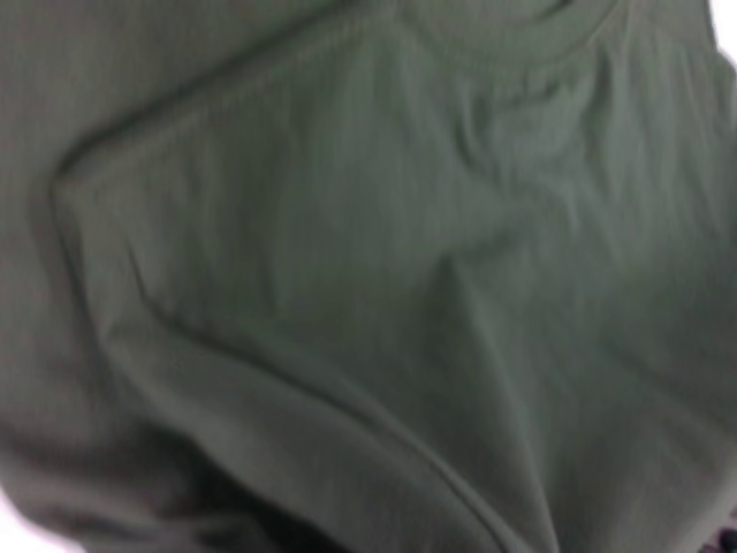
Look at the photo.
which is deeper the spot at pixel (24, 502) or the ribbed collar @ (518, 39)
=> The ribbed collar @ (518, 39).
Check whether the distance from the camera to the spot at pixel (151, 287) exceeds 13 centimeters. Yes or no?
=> Yes.
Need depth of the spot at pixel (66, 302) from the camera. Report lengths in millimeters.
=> 212 millimeters from the camera.
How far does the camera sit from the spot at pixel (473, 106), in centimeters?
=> The spot at pixel (473, 106) sits about 33.2 centimeters away.
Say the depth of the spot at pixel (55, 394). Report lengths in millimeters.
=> Roughly 210 millimeters from the viewpoint.
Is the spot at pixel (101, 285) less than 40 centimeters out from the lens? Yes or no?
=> Yes.
